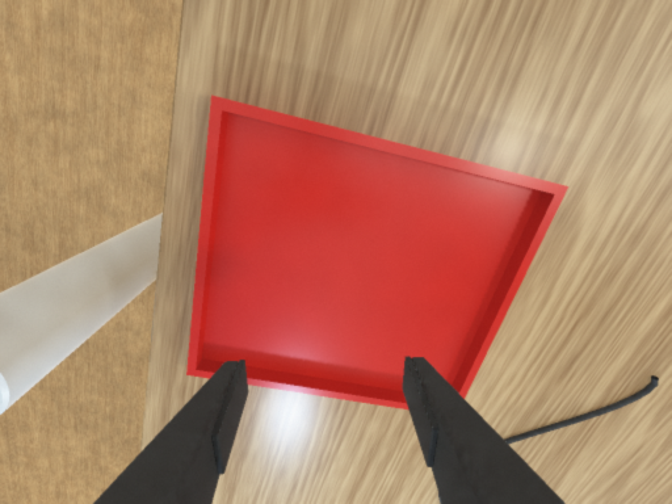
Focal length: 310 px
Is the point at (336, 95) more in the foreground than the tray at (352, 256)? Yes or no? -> yes
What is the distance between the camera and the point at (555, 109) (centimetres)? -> Roughly 21.4 cm from the viewpoint.
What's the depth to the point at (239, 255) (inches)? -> The camera is 9.5 in from the point at (239, 255).
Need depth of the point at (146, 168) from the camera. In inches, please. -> I'd estimate 39.9 in.
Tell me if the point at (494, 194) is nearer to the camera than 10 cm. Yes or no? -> no
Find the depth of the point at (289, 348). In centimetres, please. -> The point at (289, 348) sits about 27.3 cm away.
